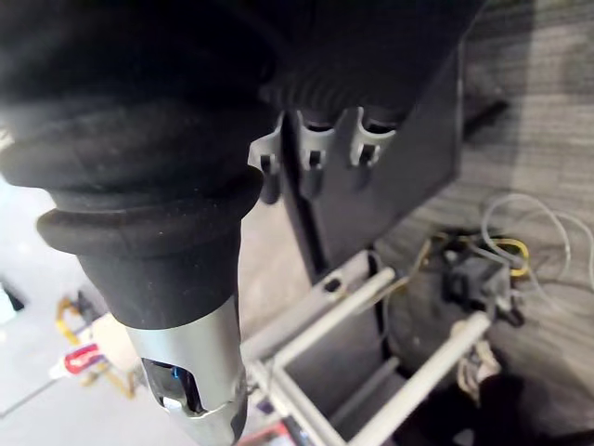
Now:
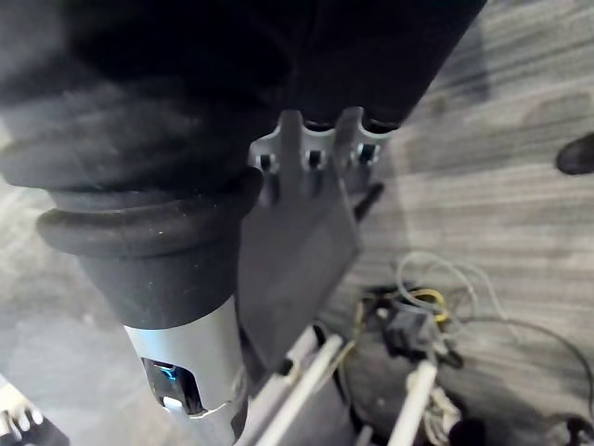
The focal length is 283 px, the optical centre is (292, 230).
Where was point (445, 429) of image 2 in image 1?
[478, 378]
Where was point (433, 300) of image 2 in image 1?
[517, 252]
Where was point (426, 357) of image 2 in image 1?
[484, 309]
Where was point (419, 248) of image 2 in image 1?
[522, 191]
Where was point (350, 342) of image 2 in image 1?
[403, 278]
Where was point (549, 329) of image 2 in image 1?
out of view
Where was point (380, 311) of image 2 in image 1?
[448, 253]
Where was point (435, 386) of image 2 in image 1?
[482, 338]
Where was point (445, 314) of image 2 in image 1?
[523, 270]
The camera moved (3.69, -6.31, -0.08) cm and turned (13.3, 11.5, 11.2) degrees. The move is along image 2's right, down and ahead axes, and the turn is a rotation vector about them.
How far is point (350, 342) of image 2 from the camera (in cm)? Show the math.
Same point in image 1: (403, 278)
Lens distortion: small
Corrected for the turn = (403, 278) rotated by (-13.3, -11.5, -11.2) degrees = (359, 327)
Disparity in y = 327 - 342 = -15 px
Pixels from centre = 327 - 230 = 97 px
Depth = (focal length · move down - pixels from centre · move ahead) / disparity = (283 · (-6.31) - 97 · (-0.08)) / (-15) = (-1785.73 - (-7.76)) / (-15) = -1777.97 / (-15) = 118.5 cm
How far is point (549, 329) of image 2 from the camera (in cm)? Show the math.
Same point in image 1: out of view, so can't triangulate
Depth by eye ≈ 71.8 cm
